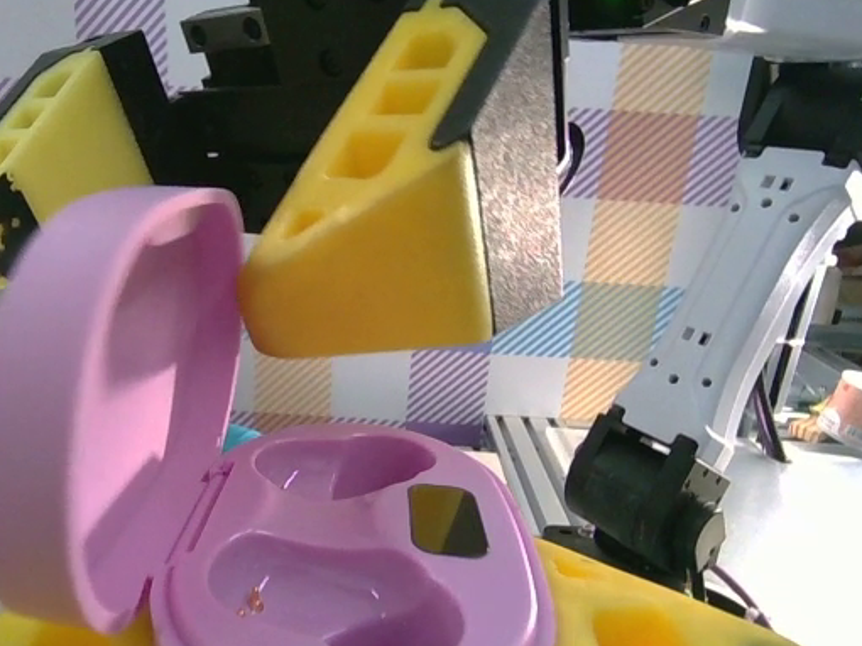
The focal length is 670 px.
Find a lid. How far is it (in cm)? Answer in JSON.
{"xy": [66, 531], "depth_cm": 5.0}
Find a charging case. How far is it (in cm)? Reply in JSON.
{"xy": [337, 579], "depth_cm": 6.9}
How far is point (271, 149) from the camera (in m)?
0.18
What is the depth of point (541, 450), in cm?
68.9
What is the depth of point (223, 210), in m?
0.09
